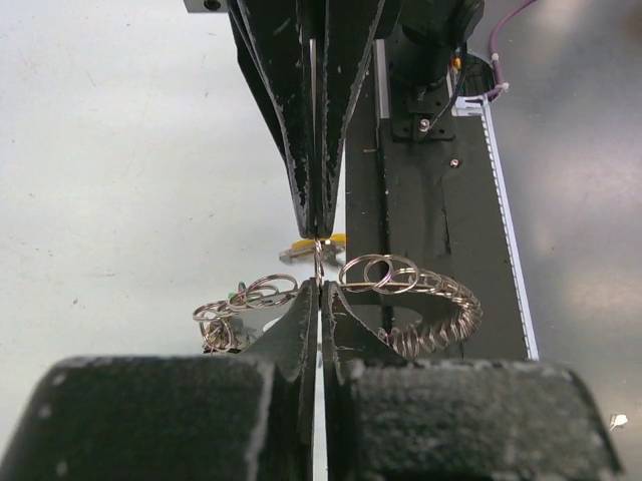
> Please verify whether the lens is less than 99 centimeters from the surface at (x=282, y=192). True or false?
True
> Estimate how far from the lens the surface at (x=547, y=327) is. Report lengths in cm. Leave out the unit.
35.5
> Which one is closer up, the surface at (x=57, y=400) or the surface at (x=215, y=205)?
surface at (x=57, y=400)
> Is the surface at (x=117, y=280) set back farther from the camera than the surface at (x=429, y=70)? True or false?
False
> How far back from the lens is the surface at (x=139, y=141) (cm)? Leave out the unit.
42.8
